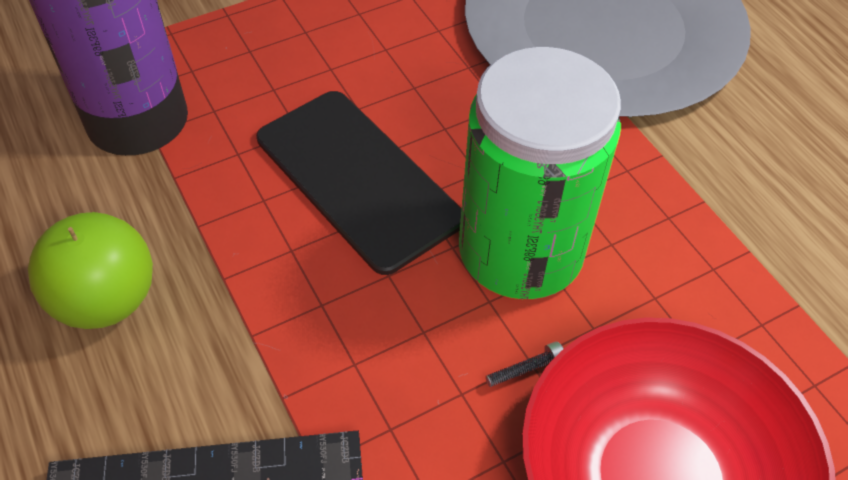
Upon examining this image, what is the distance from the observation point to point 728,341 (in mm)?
523

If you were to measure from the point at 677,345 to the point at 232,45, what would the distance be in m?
0.42

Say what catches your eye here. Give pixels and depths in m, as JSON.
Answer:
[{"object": "jar", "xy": [536, 169], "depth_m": 0.478}]

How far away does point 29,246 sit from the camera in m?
0.60

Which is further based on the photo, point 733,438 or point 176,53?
point 176,53

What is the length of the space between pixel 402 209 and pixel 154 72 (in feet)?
0.63

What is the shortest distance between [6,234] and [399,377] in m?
0.29

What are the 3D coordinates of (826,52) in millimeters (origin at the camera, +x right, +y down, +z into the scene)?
(328, -153, 728)

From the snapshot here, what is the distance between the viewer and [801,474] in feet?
1.61

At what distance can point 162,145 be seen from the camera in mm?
657

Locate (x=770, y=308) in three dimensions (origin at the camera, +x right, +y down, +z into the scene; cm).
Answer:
(22.6, 4.5, 58.4)

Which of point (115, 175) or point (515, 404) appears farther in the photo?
point (115, 175)

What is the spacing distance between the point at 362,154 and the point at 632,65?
0.23 meters

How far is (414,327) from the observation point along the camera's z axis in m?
0.57

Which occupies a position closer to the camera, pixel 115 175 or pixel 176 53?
pixel 115 175

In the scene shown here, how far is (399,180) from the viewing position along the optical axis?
0.63 metres

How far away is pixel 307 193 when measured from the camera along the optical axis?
0.62m

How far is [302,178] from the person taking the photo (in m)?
0.63
